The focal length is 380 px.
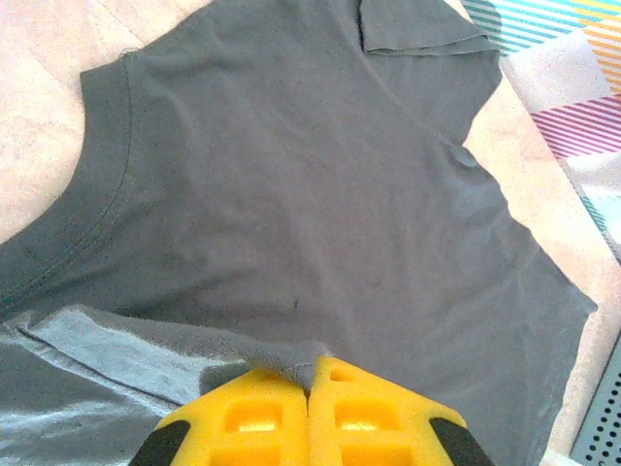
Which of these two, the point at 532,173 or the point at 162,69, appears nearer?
the point at 162,69

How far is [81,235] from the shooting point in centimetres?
22.3

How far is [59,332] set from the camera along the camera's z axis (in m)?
0.197

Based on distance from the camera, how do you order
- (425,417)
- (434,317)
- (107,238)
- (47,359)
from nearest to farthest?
(425,417) → (47,359) → (107,238) → (434,317)

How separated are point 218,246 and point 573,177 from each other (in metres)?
0.502

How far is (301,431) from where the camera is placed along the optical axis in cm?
6.1

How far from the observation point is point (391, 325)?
1.160ft

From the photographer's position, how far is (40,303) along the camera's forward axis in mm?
214

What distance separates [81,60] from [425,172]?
0.288 meters

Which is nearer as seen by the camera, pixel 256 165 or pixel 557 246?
pixel 256 165

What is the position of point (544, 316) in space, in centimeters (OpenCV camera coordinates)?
(31.4, 10.8, 49.4)

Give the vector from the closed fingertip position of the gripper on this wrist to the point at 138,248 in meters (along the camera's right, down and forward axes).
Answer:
(-0.106, -0.026, 0.146)

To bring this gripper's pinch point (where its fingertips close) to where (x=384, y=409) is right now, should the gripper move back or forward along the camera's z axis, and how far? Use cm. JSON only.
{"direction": "back", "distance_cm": 2.3}

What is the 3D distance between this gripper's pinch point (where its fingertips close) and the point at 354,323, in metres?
0.245

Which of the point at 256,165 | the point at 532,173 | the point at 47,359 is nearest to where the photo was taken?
the point at 47,359

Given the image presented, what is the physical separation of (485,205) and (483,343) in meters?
0.155

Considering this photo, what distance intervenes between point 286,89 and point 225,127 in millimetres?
58

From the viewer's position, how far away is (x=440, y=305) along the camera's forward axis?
386 millimetres

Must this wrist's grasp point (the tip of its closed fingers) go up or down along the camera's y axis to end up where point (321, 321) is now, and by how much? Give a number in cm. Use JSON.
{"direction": "down", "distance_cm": 3.7}

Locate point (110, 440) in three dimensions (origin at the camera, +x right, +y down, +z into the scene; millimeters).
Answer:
(-113, 119, 219)

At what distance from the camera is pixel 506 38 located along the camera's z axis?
397mm

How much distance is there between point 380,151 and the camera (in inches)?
13.21

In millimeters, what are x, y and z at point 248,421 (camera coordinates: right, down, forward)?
(-11, 36, 72)

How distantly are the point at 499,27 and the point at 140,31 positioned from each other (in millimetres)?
352

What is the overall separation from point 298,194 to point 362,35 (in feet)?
0.493

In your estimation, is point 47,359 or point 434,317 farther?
point 434,317

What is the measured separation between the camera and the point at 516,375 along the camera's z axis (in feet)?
1.533
